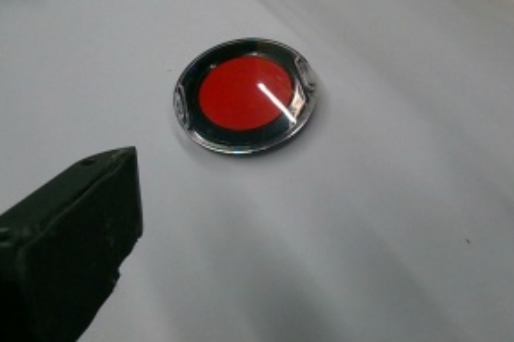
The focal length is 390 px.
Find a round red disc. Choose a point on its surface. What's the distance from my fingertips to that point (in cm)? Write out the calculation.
Where the fingertips would meet: at (320, 159), depth: about 11.2 cm
Round red disc: at (247, 88), depth: about 16.8 cm
Ahead = object depth - fingertip depth = 16.8 - 11.2 = 5.6 cm
Right of the fingertips: about -2.7 cm
Down from the fingertips: about -2.7 cm
Total distance = sqrt(ahead^2 + right^2 + down^2) = sqrt(5.6^2 + (-2.7)^2 + (-2.7)^2) = 6.8 cm
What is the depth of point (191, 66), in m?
0.17
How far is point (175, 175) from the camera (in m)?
0.16
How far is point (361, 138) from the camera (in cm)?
16.1
